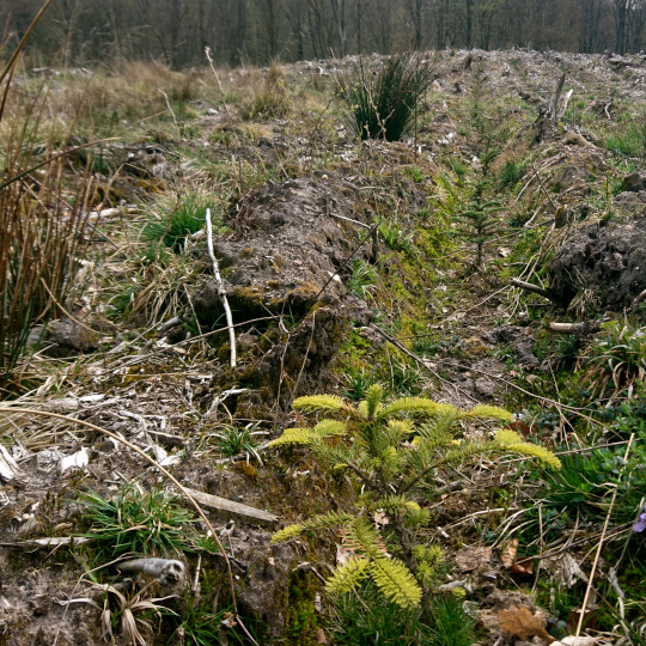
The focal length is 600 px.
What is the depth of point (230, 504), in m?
2.031
